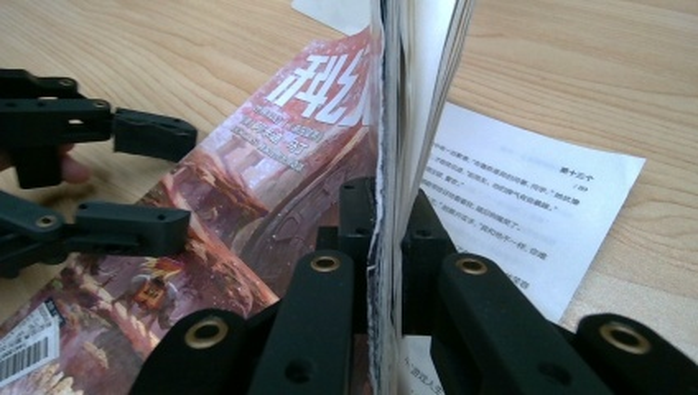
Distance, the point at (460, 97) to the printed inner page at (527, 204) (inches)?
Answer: 2.7 in.
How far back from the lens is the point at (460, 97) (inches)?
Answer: 7.4 in.
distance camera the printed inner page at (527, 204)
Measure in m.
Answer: 0.153 m.
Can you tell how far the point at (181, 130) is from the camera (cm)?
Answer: 19.3 cm.
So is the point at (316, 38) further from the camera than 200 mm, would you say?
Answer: Yes.
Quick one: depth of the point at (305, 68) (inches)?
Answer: 8.8 in.
